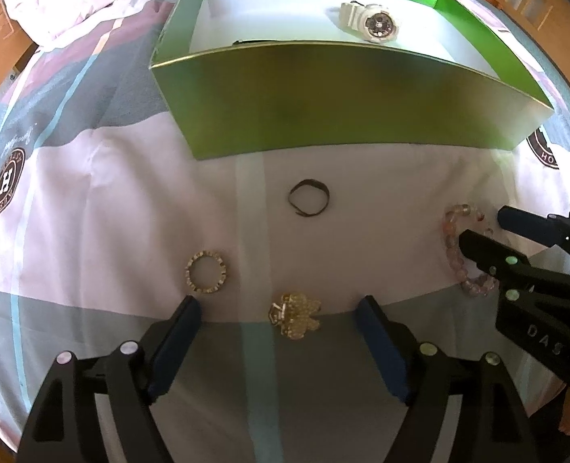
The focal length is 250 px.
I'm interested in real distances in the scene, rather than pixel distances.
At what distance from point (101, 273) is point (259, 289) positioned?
3.76 inches

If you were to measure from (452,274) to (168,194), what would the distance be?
17.4 centimetres

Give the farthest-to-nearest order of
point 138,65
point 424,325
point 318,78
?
1. point 138,65
2. point 424,325
3. point 318,78

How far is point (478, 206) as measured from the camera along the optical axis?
0.137 m

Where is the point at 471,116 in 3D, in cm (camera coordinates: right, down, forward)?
(12.1, -7.4, 11.4)

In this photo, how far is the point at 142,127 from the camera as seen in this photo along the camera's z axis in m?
0.143

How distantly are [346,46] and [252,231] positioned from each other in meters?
0.097

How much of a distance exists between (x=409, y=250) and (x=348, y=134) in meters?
0.074

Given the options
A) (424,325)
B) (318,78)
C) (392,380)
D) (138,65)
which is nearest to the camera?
(392,380)

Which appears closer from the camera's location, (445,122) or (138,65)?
(445,122)

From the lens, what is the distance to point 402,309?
118mm

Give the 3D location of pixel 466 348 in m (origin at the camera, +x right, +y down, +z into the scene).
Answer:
(0.114, 0.072, 0.111)

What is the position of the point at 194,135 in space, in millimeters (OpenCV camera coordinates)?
(-46, -49, 114)

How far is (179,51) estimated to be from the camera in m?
0.099

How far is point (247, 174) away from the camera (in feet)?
0.443

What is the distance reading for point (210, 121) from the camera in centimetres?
10.7

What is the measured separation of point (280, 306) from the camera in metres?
0.109

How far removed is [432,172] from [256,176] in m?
0.114

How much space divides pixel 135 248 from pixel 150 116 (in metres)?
0.097

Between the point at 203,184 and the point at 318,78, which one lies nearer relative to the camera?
the point at 318,78

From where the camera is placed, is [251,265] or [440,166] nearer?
[251,265]

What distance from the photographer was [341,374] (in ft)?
0.354

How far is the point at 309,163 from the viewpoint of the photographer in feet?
0.453
